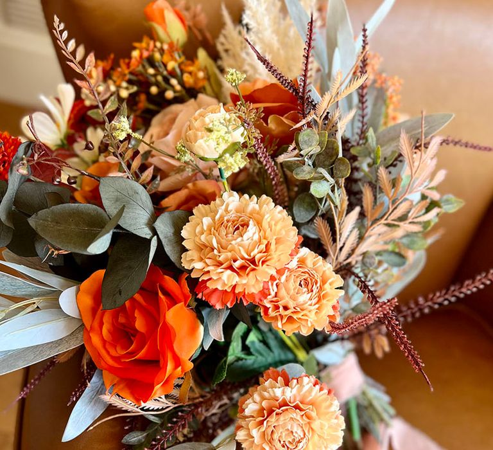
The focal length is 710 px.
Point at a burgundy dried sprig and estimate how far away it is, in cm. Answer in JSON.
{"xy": [363, 89], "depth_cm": 61.1}
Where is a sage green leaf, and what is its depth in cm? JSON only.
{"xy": [70, 225], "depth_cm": 50.7}
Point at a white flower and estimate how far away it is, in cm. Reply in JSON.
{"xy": [56, 119], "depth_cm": 69.4}
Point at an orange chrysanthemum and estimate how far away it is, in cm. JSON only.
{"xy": [238, 242], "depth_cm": 48.5}
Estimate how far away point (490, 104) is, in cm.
86.9
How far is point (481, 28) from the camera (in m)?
0.850
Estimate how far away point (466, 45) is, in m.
0.854
